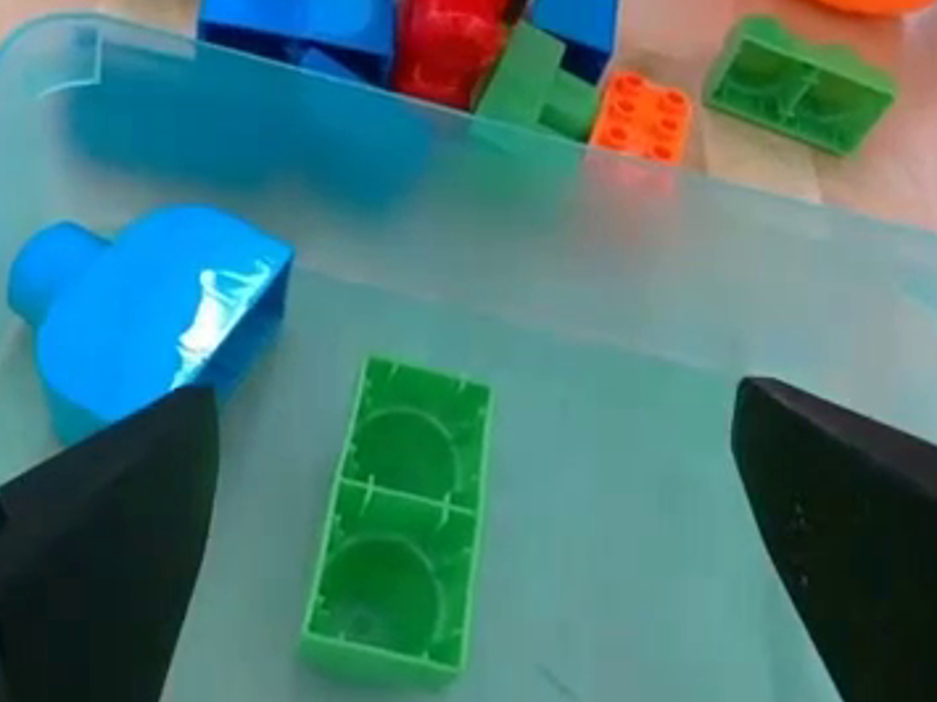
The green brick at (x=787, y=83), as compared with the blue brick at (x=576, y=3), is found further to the right in the image.
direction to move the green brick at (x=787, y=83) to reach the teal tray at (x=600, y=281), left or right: left
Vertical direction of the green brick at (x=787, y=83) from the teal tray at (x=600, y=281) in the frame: up
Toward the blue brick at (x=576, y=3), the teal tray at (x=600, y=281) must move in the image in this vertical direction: up.
